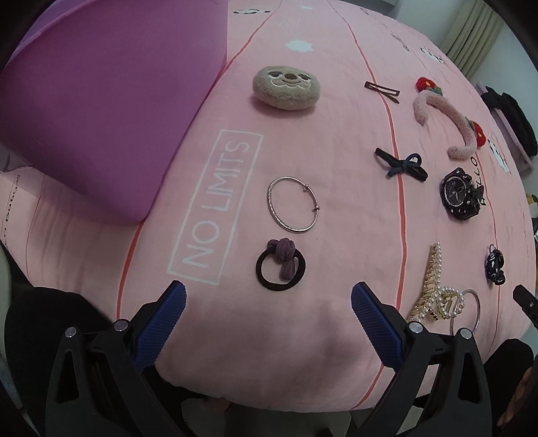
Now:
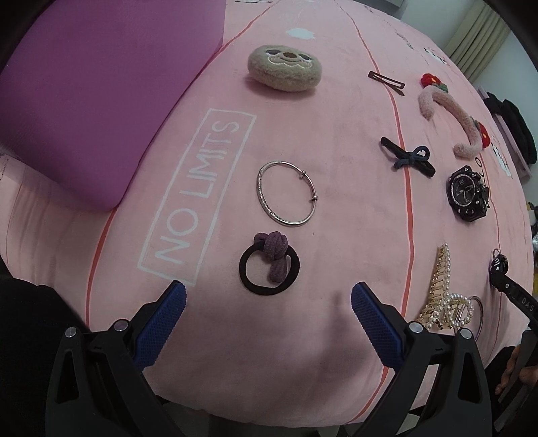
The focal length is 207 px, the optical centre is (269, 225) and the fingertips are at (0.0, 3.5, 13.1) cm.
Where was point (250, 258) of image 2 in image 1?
[264, 260]
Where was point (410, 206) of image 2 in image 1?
[403, 211]
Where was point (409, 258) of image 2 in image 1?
[401, 257]
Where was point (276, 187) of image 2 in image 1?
[284, 199]
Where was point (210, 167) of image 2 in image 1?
[227, 184]
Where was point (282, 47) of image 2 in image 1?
[283, 68]
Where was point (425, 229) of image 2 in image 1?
[418, 230]
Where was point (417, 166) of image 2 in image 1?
[410, 172]
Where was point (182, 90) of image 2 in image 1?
[194, 110]
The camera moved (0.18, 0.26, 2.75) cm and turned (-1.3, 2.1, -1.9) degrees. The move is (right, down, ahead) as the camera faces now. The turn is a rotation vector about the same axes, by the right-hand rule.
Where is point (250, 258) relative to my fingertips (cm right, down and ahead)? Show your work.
Match in image 1: (264, 260)
Lens distortion: small
Without the rotation = (264, 260) rotated by (1.3, -2.1, 1.9) degrees = (255, 255)
Parallax in x = 255 − 250 = 5 px, too small to triangulate
Estimated depth ≈ 13.4 cm
Right of the camera = (x − centre x) × depth ÷ focal length = (250 − 269) × 13.4 ÷ 207 = -1.2 cm
Down from the camera = (y − centre y) × depth ÷ focal length = (258 − 225) × 13.4 ÷ 207 = 2.1 cm
Offset = (right, down, depth) − fingertips = (-1.2, 2.1, 13.4) − (0.0, 3.5, 13.1) = (-1.2, -1.4, 0.3) cm
Between the fingers? maybe
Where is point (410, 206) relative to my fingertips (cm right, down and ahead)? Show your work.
Match in image 1: (403, 211)
Lens distortion: too large to triangulate
Estimated depth ≈ 16.1 cm
Right of the camera ≈ 13.3 cm
Down from the camera ≈ -1.7 cm
Offset = (right, down, depth) − fingertips = (13.3, -1.7, 16.1) − (0.0, 3.5, 13.1) = (13.3, -5.2, 3.0) cm
Between the fingers? no
